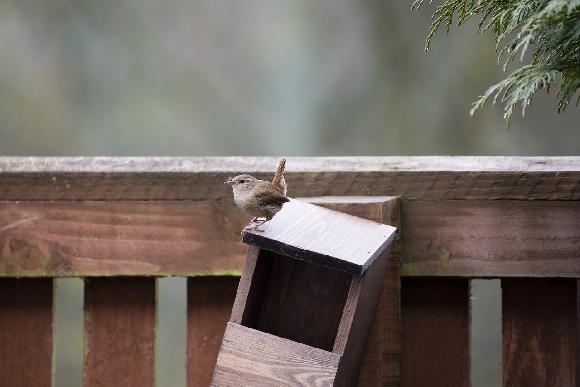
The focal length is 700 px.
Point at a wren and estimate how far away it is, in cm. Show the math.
Location: (260, 196)
Opposite edges: (241, 209), (284, 179)
Apparent size = sqrt((284 - 241)^2 + (209 - 179)^2) = 52 px
Actual size: about 5.3 cm
Distance from the camera = focal length * actual size / apparent size = 700 * 5.3 / 52 = 71.3 cm
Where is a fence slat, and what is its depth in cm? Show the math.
Location: (120, 331)
Opposite edges: (119, 384), (121, 276)
Apparent size = sqrt((121 - 119)^2 + (384 - 276)^2) = 108 px
Actual size: about 12.7 cm
Distance from the camera = focal length * actual size / apparent size = 700 * 12.7 / 108 = 82.3 cm
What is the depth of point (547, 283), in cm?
79.2
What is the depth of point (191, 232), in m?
0.802
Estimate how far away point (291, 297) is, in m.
0.749
